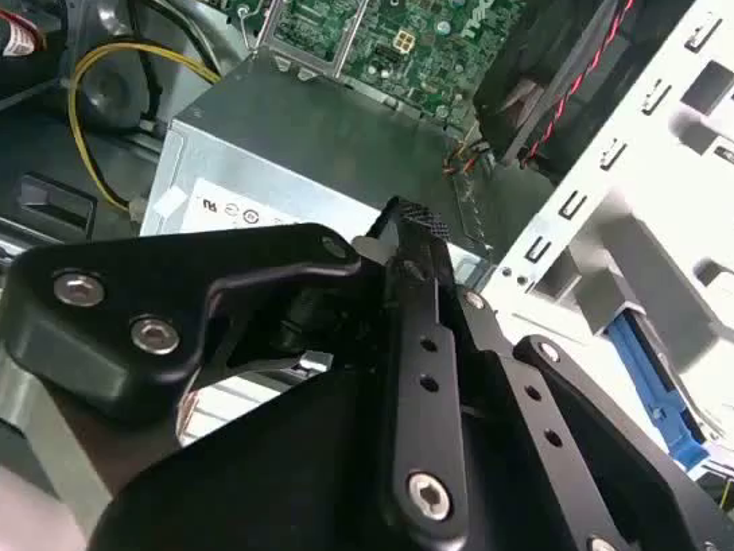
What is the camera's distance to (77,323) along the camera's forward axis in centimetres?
6.8

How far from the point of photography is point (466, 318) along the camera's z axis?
0.116 metres

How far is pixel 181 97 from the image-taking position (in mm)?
346

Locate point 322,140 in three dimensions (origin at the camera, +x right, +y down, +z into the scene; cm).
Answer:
(-2.1, -6.3, 24.7)

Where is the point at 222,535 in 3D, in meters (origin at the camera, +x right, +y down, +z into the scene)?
(-0.015, 0.028, 0.057)

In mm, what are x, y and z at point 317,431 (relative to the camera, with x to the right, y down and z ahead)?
(-7, 22, 76)

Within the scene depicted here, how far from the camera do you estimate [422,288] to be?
11.2 centimetres

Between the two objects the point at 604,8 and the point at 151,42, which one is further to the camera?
the point at 151,42

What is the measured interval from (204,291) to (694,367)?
0.270 meters

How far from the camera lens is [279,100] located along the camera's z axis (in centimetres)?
26.3

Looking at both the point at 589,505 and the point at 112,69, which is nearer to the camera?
the point at 589,505

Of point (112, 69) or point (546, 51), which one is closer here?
point (546, 51)

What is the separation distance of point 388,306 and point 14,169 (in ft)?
0.844

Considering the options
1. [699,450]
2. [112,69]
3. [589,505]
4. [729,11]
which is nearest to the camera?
[589,505]

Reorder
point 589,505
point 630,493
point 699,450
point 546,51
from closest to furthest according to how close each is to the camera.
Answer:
point 589,505 < point 630,493 < point 546,51 < point 699,450

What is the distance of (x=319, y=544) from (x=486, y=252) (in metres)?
0.182

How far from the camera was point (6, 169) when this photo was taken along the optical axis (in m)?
0.268

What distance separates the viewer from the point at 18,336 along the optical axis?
69mm

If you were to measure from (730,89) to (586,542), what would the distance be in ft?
1.025

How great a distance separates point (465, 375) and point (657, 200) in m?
0.325

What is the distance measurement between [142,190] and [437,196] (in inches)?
7.22

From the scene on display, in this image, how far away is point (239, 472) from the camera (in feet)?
0.214

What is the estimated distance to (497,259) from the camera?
0.726 feet
